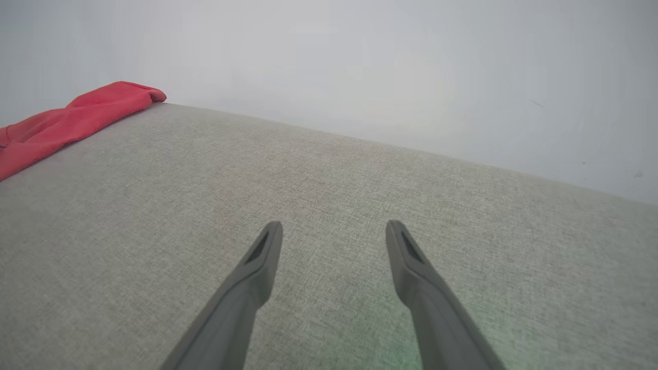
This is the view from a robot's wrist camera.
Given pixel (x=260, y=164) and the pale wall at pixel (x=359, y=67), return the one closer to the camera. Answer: Pixel (x=260, y=164)
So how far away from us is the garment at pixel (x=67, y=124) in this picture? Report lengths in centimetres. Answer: 29.7cm
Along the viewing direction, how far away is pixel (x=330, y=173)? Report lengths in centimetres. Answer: 22.6cm
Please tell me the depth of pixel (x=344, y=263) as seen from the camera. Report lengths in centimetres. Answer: 15.2cm
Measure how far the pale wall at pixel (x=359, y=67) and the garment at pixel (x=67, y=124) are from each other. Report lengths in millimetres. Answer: 395mm
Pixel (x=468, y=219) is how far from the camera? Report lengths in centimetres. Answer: 18.2cm
